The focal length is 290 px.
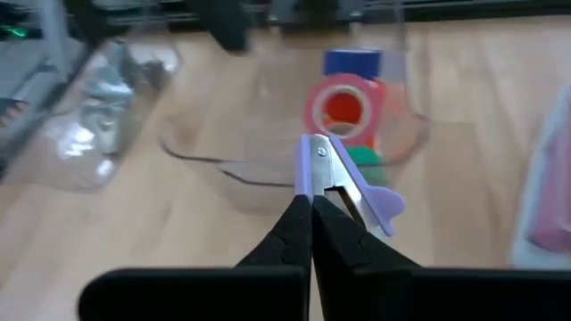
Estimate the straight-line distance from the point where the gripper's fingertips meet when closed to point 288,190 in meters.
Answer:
0.16

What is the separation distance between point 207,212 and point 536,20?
0.43 meters

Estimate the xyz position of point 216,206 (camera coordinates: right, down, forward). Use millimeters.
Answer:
(-64, 45, 275)

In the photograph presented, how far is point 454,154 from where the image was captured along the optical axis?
265 mm

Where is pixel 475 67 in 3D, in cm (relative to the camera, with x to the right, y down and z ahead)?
(21.2, -10.2, 31.6)

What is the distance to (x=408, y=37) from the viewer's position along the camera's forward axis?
1.180ft

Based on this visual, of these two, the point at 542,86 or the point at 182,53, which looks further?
the point at 182,53

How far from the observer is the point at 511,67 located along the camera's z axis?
308mm

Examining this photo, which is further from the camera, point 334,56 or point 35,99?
point 35,99

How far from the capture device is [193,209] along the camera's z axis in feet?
0.91

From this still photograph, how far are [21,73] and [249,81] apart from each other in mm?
379

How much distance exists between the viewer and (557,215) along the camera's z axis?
0.18 metres

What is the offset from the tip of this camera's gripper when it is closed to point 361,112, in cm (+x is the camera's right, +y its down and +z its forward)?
(5.3, -5.6, 12.5)

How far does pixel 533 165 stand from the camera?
0.24 meters

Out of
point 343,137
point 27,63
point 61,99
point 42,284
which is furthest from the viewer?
point 27,63

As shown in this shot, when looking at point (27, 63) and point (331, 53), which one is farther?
point (27, 63)

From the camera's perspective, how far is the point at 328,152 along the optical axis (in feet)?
0.43

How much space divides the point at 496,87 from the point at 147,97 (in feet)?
1.29

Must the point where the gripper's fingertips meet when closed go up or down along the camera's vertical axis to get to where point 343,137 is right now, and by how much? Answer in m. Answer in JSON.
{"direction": "up", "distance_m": 0.036}

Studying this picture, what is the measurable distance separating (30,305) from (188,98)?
0.25m

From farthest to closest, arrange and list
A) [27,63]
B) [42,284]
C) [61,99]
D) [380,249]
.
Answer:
[27,63] → [61,99] → [42,284] → [380,249]

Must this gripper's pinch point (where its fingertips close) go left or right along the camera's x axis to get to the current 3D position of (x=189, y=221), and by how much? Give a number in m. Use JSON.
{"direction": "left", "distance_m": 0.099}

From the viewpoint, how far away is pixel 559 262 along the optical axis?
200 mm

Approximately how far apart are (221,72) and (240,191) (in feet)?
0.59

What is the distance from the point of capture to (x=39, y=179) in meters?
0.33

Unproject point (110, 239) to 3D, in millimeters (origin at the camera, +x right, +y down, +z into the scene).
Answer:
(-166, 76, 274)

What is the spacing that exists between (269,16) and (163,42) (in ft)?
0.47
